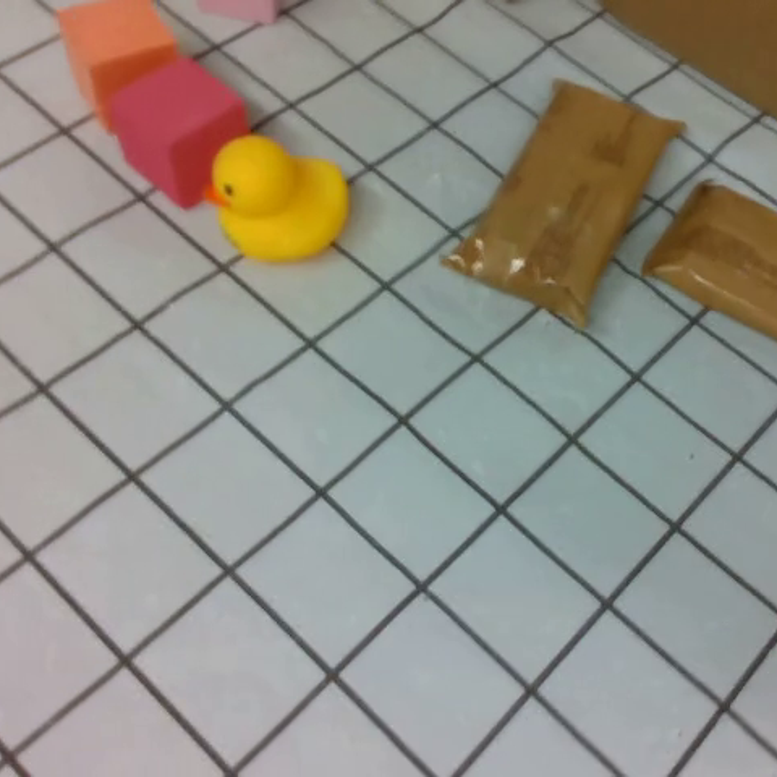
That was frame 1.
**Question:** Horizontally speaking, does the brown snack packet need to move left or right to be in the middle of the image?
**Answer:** left

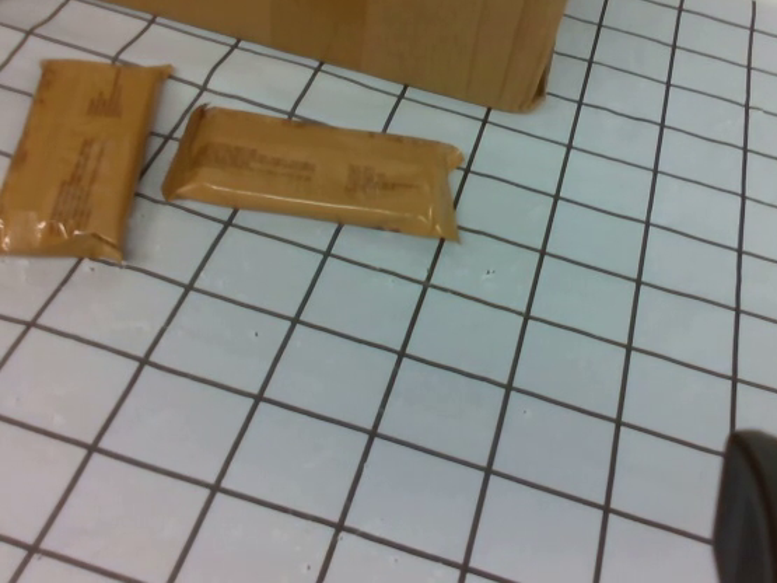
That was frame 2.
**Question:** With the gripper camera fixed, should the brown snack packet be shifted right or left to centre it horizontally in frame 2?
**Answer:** right

